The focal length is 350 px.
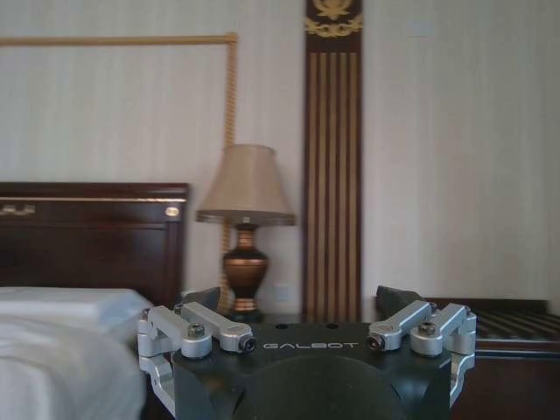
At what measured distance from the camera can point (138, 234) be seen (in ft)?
4.545

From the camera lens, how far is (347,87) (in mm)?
1466

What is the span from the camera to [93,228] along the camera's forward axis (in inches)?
54.40

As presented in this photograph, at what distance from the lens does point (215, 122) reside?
149.9 centimetres

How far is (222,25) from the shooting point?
153.0 cm

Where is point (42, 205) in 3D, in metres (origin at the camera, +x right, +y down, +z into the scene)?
(-0.974, -0.036, 1.398)

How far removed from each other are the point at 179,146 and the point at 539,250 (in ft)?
5.147

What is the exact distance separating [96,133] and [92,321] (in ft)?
2.929

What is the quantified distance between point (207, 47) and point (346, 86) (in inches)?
25.13

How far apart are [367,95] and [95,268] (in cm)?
132.2

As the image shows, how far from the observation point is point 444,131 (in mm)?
1456

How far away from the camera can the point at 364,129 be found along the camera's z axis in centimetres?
145.8

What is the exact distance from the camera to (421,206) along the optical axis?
1.429 m

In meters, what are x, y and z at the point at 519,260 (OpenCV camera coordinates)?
(0.976, 0.190, 1.403)

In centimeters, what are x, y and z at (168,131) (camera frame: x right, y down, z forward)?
(-49.4, -36.1, 151.2)

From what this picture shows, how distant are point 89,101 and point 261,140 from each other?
797 millimetres

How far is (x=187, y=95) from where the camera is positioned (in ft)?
4.959

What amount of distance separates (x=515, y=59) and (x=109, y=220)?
6.009 feet
